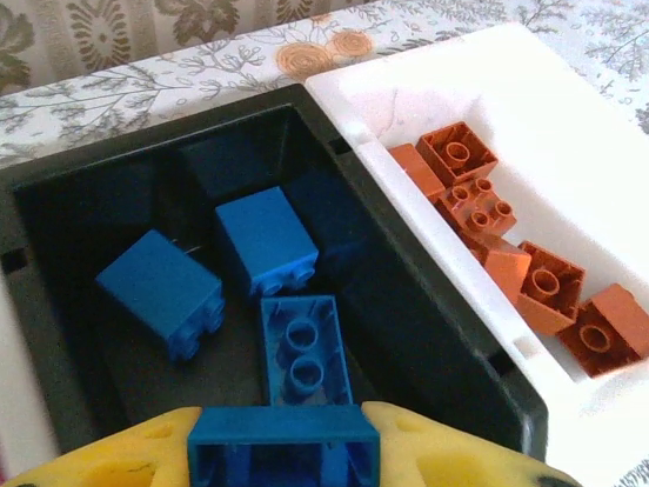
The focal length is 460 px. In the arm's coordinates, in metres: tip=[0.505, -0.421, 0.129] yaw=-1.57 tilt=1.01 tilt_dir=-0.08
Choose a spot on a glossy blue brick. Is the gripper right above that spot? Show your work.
Glossy blue brick: pixel (285, 457)
Where the gripper would land: (285, 430)
Error right in the image ≈ -0.002 m
Error up in the image ≈ -0.007 m
Image right, in the arm's axes = (cos(yaw), sin(yaw)) = (cos(-1.57), sin(-1.57)) = (0.001, -1.000)
Image up, in the arm's axes = (-sin(yaw), cos(yaw)) = (1.000, 0.001)
Move = error right × image right + error up × image up = -0.002 × (0.001, -1.000) + (-0.007) × (1.000, 0.001) = (-0.007, 0.002) m
Target = tip + move = (0.505, -0.421) + (-0.007, 0.002) = (0.498, -0.419) m
Distance to move = √((-0.007)² + 0.002²) = 0.007 m
Lined up (within 0.02 m)? 0.007 < 0.02, so yes
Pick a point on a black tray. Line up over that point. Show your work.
Black tray: pixel (27, 215)
Where the gripper would land: (285, 430)
Error right in the image ≈ -0.077 m
Error up in the image ≈ 0.066 m
Image right, in the arm's axes = (cos(yaw), sin(yaw)) = (cos(-1.57), sin(-1.57)) = (0.001, -1.000)
Image up, in the arm's axes = (-sin(yaw), cos(yaw)) = (1.000, 0.001)
Move = error right × image right + error up × image up = -0.077 × (0.001, -1.000) + 0.066 × (1.000, 0.001) = (0.066, 0.077) m
Target = tip + move = (0.505, -0.421) + (0.066, 0.077) = (0.571, -0.344) m
Distance to move = √(0.066² + 0.077²) = 0.101 m
Already lined up (within 0.02 m)? 0.101 ≥ 0.02, so no
